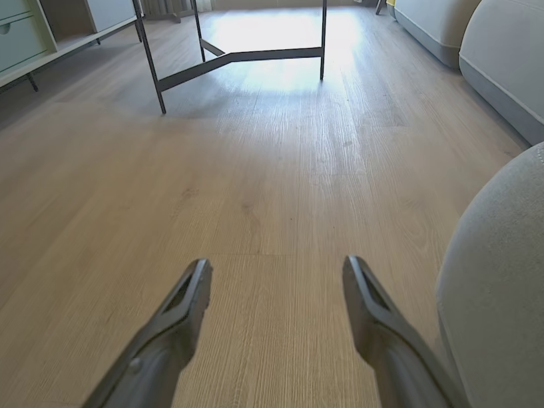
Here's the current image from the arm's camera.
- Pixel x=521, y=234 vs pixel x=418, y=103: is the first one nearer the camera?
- yes
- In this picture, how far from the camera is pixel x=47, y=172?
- It's 0.993 m away.
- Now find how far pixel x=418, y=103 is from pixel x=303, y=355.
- Around 1.032 m, point to point.
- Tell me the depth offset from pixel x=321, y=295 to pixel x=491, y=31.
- About 0.467 m further away.
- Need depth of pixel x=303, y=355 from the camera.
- Estimated at 0.495 m.
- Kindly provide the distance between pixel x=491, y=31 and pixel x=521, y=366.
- Close to 1.167 m.
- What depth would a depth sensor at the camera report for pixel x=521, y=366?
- Depth: 0.246 m.
